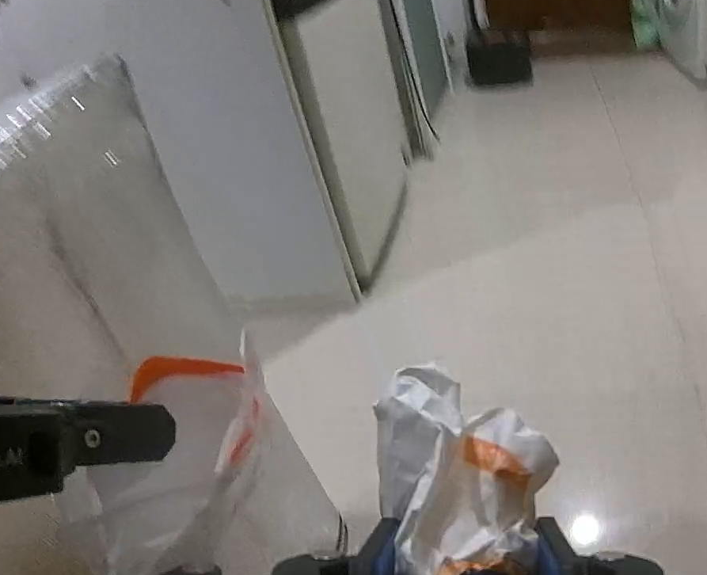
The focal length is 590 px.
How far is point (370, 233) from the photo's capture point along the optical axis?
53.78 inches

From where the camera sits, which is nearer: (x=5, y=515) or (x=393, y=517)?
(x=393, y=517)

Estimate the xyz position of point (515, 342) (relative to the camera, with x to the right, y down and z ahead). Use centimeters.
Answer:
(31.0, 10.3, 109.9)

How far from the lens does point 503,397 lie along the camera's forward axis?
999 mm

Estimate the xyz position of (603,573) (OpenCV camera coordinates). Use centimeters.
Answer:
(4.2, 4.9, 8.6)

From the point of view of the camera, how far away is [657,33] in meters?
2.326

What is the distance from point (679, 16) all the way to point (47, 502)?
2.523 m

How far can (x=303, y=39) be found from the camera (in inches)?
41.02

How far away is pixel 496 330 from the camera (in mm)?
1141

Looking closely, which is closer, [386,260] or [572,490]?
[572,490]

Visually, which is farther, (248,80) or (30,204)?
(248,80)

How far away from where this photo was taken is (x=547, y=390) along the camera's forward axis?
38.66 inches

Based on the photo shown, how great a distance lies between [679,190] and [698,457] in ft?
2.839

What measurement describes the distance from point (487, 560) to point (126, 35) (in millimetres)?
1176

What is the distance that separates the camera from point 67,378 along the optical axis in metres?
0.397

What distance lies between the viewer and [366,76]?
137.4 cm

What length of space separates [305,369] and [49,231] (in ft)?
2.795

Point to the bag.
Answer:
(206, 461)
